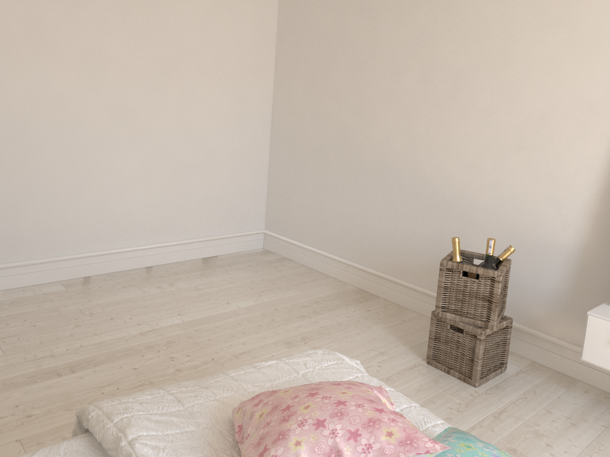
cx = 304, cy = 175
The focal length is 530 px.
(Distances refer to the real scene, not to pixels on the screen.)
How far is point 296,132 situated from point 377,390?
2975 millimetres

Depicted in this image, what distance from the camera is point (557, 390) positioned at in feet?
7.86

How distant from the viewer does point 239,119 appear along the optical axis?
402 cm

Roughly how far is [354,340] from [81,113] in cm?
212

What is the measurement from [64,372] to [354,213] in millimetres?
1993

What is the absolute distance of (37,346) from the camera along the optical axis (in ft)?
8.05

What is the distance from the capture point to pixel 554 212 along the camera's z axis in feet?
8.44

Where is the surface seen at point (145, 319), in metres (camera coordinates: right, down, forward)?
(-0.86, 0.77, 2.83)

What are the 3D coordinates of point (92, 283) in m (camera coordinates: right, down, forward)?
(-1.33, 0.68, 3.29)

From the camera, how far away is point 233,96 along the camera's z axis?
3.95 meters

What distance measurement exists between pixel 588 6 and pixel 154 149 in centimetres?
268

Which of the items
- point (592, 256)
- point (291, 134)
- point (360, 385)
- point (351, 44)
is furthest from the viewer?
point (291, 134)

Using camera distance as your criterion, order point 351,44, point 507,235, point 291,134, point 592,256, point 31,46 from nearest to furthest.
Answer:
point 592,256
point 507,235
point 31,46
point 351,44
point 291,134

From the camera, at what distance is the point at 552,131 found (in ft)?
8.41

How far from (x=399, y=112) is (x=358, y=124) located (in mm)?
351

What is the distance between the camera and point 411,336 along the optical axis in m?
2.85

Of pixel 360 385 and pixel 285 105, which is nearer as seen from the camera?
pixel 360 385

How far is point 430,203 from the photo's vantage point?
311 cm

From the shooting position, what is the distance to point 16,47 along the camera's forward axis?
296cm

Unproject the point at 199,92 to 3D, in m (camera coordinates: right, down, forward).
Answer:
(-0.75, -0.60, 3.76)

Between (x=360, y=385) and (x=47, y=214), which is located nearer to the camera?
(x=360, y=385)

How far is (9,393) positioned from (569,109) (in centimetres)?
272

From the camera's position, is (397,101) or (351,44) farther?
(351,44)
